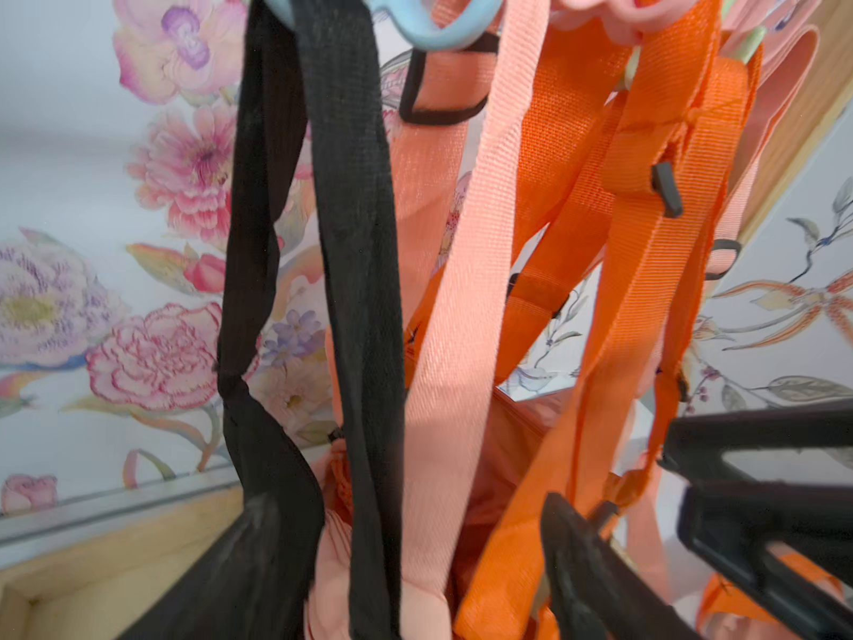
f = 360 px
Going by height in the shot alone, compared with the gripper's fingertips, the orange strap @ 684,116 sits higher.
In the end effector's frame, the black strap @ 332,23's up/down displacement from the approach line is 10.6 cm up.
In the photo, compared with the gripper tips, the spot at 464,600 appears lower.
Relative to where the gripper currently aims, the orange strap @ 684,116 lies 8.4 cm to the right and 8.9 cm up.
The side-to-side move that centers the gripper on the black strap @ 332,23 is 1.8 cm to the left.
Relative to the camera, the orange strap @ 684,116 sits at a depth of 11.0 cm.
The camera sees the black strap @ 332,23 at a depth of 8.0 cm.
